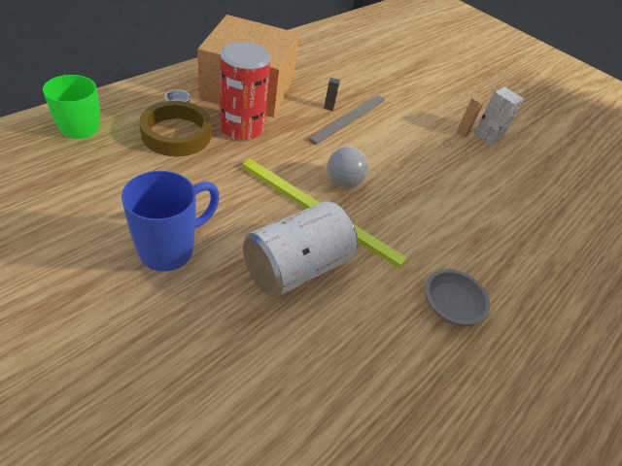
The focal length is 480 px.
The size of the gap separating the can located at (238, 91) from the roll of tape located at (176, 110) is 14 millimetres.
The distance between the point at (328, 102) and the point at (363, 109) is 62 millimetres.
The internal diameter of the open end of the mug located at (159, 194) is 68 millimetres.
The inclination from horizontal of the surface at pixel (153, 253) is 85°.
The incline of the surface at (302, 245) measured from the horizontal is 29°.
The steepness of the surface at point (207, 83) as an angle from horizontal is 90°.
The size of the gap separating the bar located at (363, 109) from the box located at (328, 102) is 24 millimetres.
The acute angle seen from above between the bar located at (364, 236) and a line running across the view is 37°.
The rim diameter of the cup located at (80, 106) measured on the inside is 60 millimetres.
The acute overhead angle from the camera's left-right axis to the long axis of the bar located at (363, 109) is 50°.
